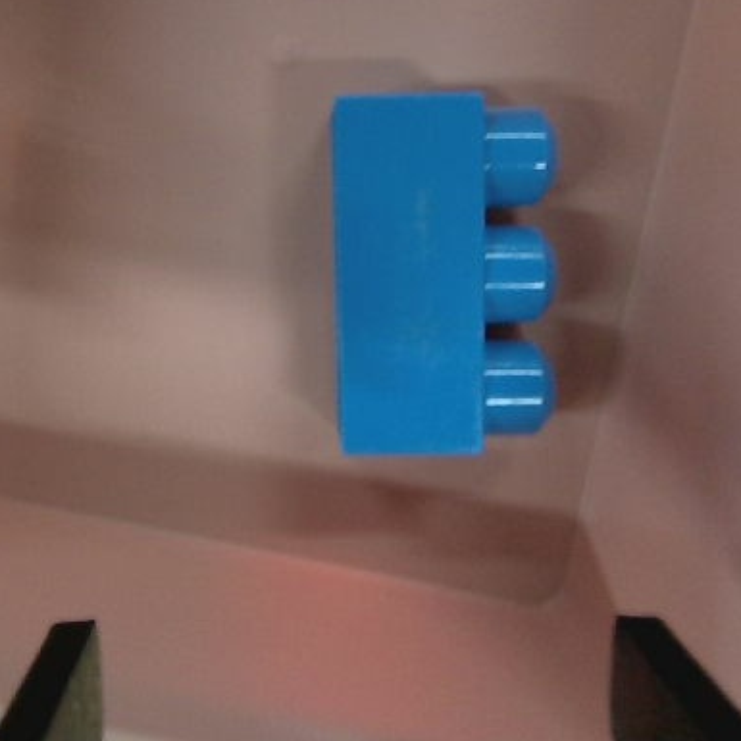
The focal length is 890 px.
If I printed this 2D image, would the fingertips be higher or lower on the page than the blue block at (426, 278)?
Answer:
lower
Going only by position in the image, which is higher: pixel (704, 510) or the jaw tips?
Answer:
pixel (704, 510)
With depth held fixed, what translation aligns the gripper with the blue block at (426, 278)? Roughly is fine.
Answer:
right 2 centimetres, up 6 centimetres
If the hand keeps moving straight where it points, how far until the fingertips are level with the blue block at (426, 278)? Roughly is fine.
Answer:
8 centimetres
